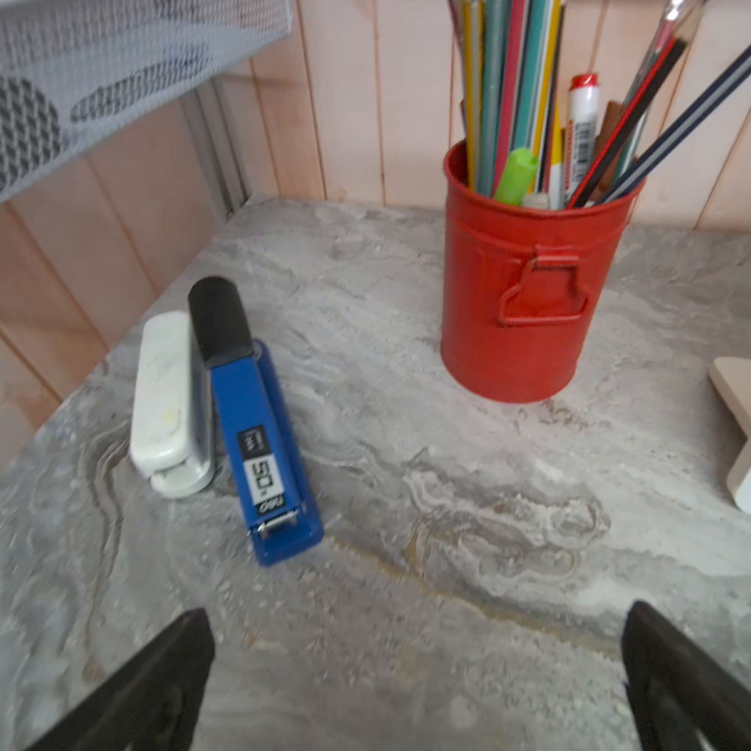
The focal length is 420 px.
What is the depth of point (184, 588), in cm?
19.2
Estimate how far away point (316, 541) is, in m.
0.203
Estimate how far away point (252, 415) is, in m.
0.199
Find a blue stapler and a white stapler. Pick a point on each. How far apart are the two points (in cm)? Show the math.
Blue stapler: at (257, 423), depth ≈ 19.7 cm
White stapler: at (162, 404), depth ≈ 21.1 cm
Offset across the image ≈ 5.3 cm
Depth offset = 21.1 − 19.7 = 1.4 cm
Total distance = √(offset across the image² + depth offset²) = √(5.3² + 1.4²) = 5.5 cm
